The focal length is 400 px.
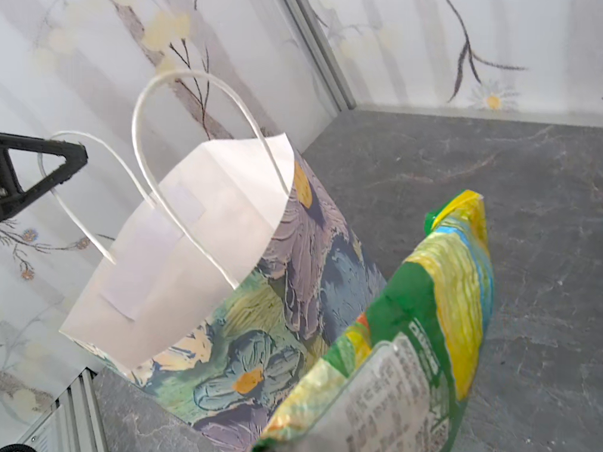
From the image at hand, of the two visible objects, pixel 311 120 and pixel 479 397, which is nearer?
pixel 479 397

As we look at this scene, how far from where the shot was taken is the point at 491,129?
0.604 meters

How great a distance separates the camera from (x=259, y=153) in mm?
323

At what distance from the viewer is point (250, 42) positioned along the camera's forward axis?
758 millimetres

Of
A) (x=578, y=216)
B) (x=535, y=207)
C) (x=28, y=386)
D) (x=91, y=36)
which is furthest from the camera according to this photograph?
(x=28, y=386)

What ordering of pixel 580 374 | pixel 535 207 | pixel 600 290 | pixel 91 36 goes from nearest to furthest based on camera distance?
1. pixel 580 374
2. pixel 600 290
3. pixel 535 207
4. pixel 91 36

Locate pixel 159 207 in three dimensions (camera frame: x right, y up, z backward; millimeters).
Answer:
(-132, 16, -362)

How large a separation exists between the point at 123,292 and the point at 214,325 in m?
0.153

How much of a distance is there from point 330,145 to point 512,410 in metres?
0.533

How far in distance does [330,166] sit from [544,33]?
334 mm

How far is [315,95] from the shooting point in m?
0.865

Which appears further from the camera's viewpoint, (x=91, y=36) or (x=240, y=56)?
(x=240, y=56)

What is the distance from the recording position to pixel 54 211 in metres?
0.633

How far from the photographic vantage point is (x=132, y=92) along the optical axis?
2.174 ft

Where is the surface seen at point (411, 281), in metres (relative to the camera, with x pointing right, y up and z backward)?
(0.034, -0.017, -0.134)

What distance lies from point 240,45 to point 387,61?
0.859 ft

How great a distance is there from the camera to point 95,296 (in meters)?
0.301

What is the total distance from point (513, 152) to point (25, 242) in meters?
0.730

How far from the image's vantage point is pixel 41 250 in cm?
63.4

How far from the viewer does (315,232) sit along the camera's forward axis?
0.268m

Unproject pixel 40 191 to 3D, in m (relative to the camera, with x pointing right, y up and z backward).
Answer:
(-0.217, 0.028, -0.311)

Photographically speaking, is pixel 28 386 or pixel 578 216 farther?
pixel 28 386

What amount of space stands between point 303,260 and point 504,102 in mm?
517
